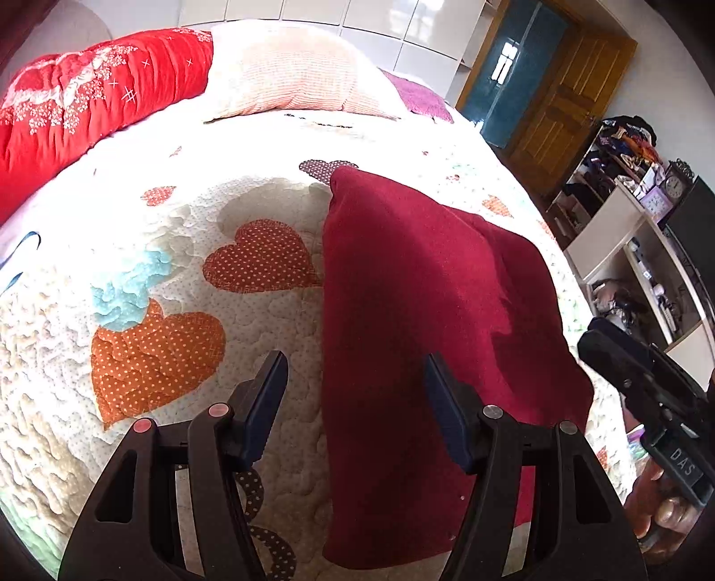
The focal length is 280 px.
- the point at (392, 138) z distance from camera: 443 mm.
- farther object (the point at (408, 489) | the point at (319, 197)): The point at (319, 197).
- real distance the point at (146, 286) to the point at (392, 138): 451 mm.
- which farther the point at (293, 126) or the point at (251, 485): The point at (293, 126).
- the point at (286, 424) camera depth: 149 mm.
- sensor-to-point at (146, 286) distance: 179 mm.
